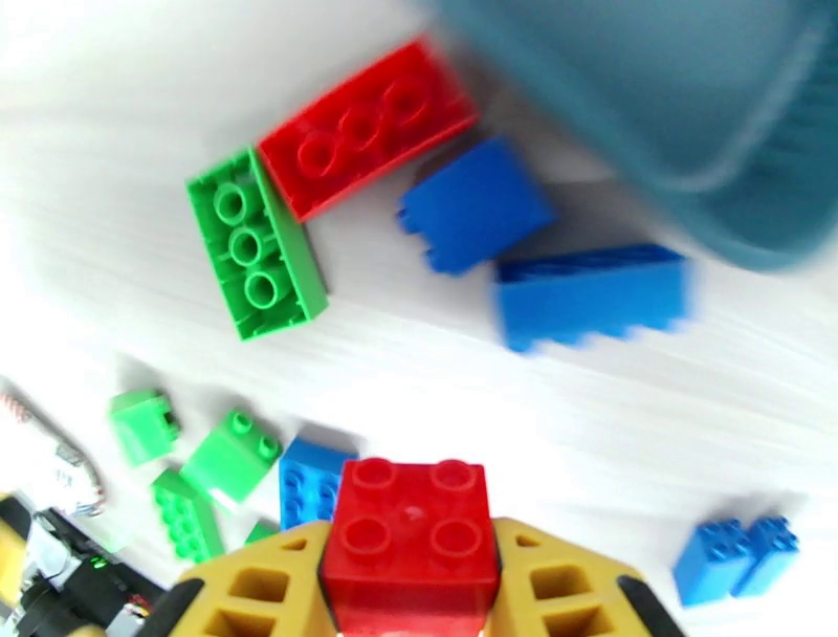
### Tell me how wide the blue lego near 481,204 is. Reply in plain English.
Somewhere near 0.038 m.

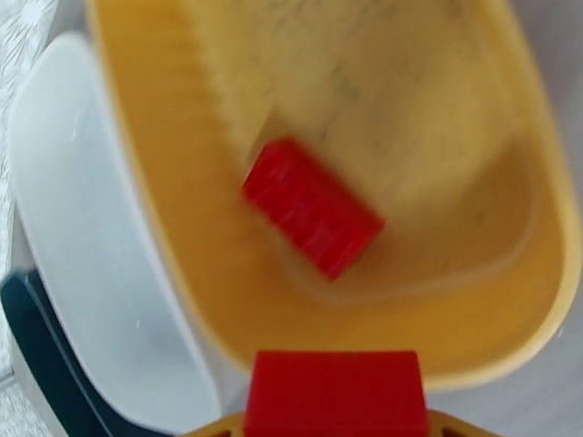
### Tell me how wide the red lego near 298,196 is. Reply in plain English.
Somewhere near 0.035 m.

